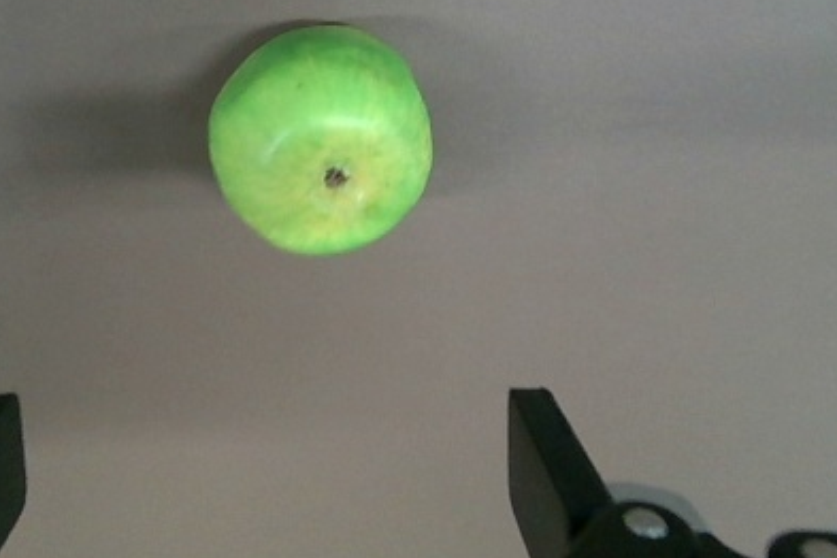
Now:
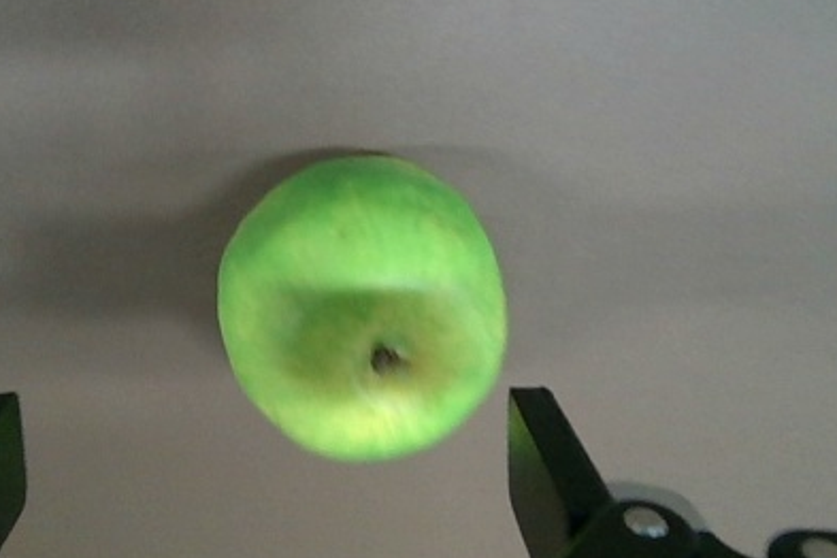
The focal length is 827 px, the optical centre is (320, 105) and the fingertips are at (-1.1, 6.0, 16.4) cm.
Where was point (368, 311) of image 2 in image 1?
[321, 142]
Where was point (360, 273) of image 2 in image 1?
[314, 114]
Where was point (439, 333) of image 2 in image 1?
[375, 156]
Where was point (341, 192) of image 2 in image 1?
[300, 53]
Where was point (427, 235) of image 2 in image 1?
[364, 84]
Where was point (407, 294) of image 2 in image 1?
[350, 129]
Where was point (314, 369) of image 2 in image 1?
[282, 186]
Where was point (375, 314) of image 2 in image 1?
[327, 144]
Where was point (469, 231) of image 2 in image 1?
[401, 81]
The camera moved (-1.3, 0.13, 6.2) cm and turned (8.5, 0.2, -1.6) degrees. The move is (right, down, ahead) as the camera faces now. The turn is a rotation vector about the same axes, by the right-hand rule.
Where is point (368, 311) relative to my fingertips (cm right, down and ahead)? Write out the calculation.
Same point in image 1: (321, 142)
Lens distortion: small
Without the rotation = (321, 142) rotated by (-8.5, -0.2, 1.6) degrees = (315, 267)
Parallax in x = 315 - 368 = -53 px
Pixels from centre = 315 - 320 = -5 px
Depth = (focal length × move right - pixels from centre × move ahead) / parallax = (827 × (-1.3) - (-5) × 6.2) / (-53) = (-1075.1 - (-31)) / (-53) = -1044.1 / (-53) = 19.7 cm
Right of the camera = (x - centre x) × depth / focal length = (368 - 320) × 19.7 / 827 = 1.1 cm
Down from the camera = (y - centre y) × depth / focal length = (311 - 105) × 19.7 / 827 = 4.9 cm
From the fingertips = (right, down, depth) - fingertips = (1.1, 4.9, 19.7) - (-1.1, 6.0, 16.4) = (2.2, -1.1, 3.3) cm
Between the fingers? no
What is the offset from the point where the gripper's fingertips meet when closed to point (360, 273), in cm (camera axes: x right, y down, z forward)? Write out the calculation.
Same point in image 1: (314, 114)
Lens distortion: small
Without the rotation = (314, 114) rotated by (-8.5, -0.2, 1.6) degrees = (309, 238)
Parallax in x = 309 - 360 = -51 px
Pixels from centre = 309 - 320 = -11 px
Depth = (focal length × move right - pixels from centre × move ahead) / parallax = (827 × (-1.3) - (-11) × 6.2) / (-51) = (-1075.1 - (-68.2)) / (-51) = -1006.9 / (-51) = 19.7 cm
Right of the camera = (x - centre x) × depth / focal length = (360 - 320) × 19.7 / 827 = 1.0 cm
Down from the camera = (y - centre y) × depth / focal length = (273 - 105) × 19.7 / 827 = 4.0 cm
From the fingertips = (right, down, depth) - fingertips = (1.0, 4.0, 19.7) - (-1.1, 6.0, 16.4) = (2.1, -2.0, 3.3) cm
Between the fingers? no
